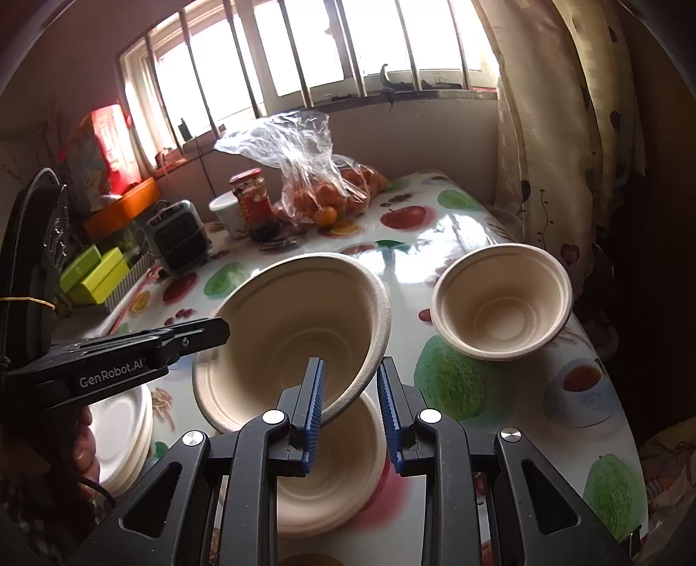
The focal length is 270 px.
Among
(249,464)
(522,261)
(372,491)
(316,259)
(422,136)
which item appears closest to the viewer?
(249,464)

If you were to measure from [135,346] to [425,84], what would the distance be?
771 mm

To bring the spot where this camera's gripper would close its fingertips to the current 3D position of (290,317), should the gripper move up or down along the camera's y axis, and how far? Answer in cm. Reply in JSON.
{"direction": "up", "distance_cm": 2.1}

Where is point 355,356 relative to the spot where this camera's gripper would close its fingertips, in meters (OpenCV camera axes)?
(0.004, 0.003, 0.042)

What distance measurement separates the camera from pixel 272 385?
0.584 feet

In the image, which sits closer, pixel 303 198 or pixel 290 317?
pixel 290 317

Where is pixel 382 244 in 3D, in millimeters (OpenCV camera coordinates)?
(52, -78, 395)

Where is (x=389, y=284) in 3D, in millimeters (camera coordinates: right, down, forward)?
(52, -14, 323)

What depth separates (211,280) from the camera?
0.429 m

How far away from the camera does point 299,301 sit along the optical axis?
195 millimetres

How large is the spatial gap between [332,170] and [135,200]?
1.930ft

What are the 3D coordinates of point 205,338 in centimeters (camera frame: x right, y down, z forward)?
(-8.6, 2.6, 14.6)

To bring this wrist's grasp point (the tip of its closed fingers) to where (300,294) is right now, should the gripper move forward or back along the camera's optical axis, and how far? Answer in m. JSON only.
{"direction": "forward", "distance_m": 0.065}

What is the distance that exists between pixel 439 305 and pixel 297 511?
0.208 metres

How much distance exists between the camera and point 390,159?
0.612 meters

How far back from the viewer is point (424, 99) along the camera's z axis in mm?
516

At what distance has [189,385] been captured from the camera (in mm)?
264

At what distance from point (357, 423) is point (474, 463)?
0.393 ft

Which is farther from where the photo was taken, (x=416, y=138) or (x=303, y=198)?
(x=416, y=138)

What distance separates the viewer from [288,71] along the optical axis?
535 mm

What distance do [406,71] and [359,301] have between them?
703 mm

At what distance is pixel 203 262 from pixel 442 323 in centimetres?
48.1

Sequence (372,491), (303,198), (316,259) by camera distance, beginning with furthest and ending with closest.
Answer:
(303,198), (316,259), (372,491)

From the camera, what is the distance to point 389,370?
109 mm

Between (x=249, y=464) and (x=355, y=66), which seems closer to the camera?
(x=249, y=464)

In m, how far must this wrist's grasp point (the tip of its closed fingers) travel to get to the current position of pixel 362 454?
0.082

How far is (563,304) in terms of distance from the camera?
0.162m
